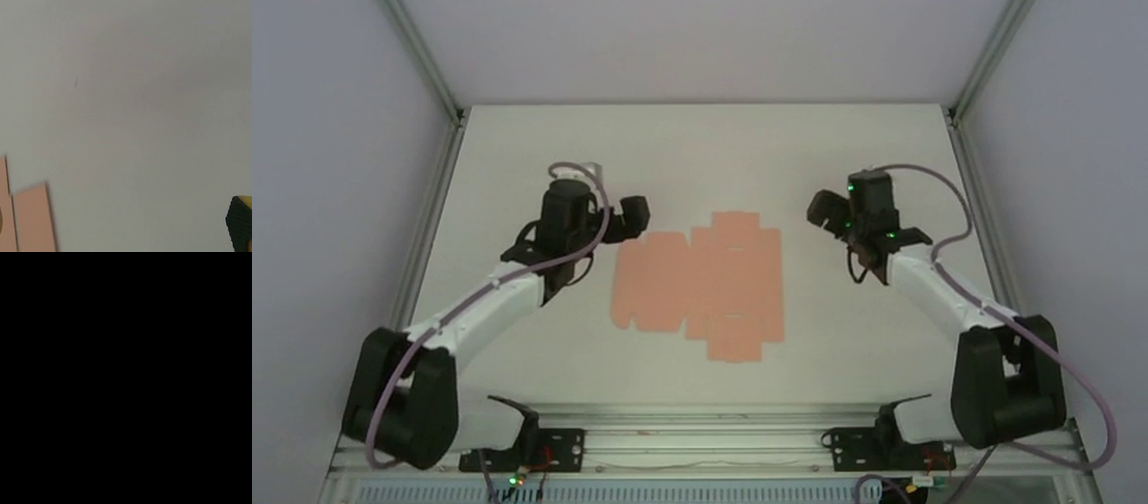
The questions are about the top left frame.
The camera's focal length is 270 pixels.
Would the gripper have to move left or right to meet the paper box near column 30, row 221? Left!
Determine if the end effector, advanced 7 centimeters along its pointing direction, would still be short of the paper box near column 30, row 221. yep
